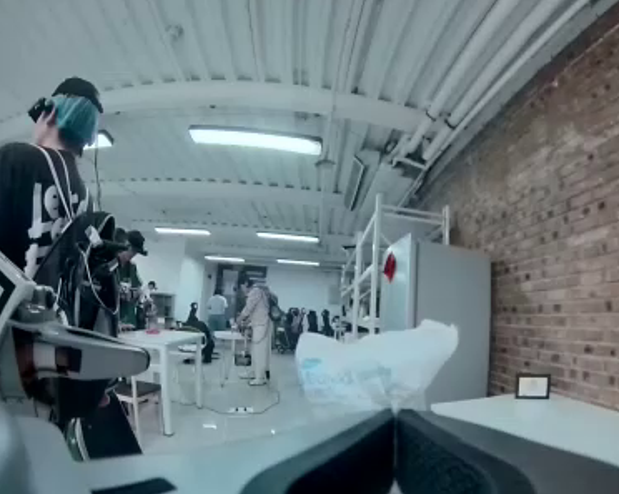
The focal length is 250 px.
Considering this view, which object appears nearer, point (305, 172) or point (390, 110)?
point (390, 110)

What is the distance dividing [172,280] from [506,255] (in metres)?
5.80

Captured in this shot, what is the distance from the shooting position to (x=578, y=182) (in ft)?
2.25

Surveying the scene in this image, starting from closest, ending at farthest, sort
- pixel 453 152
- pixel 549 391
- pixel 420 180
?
1. pixel 549 391
2. pixel 453 152
3. pixel 420 180

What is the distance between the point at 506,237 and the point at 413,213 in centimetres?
89.5

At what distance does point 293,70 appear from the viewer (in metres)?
1.99

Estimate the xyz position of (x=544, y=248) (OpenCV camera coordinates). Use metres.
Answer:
(1.095, -0.035, 0.849)

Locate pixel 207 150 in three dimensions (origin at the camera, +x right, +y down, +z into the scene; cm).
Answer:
(-131.9, -120.3, 328.0)

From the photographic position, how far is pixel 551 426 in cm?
39.6

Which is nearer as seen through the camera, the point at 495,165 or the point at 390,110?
the point at 495,165

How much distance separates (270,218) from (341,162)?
206.5 cm

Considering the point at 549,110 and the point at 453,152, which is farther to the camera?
the point at 453,152

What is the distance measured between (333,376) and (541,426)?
86.7 centimetres

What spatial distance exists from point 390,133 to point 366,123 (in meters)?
0.27

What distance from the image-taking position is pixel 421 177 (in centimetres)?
238.7

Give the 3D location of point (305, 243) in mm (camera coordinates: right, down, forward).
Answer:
(-78, -61, 4753)

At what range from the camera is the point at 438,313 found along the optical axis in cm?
112.6

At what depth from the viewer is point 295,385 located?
3366mm

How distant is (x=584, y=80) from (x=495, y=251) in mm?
1093

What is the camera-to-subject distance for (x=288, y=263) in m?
4.62

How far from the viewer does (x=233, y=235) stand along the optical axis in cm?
489.2

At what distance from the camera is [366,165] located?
2.58 metres

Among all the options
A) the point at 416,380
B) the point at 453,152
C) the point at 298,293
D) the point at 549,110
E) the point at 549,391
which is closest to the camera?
the point at 416,380
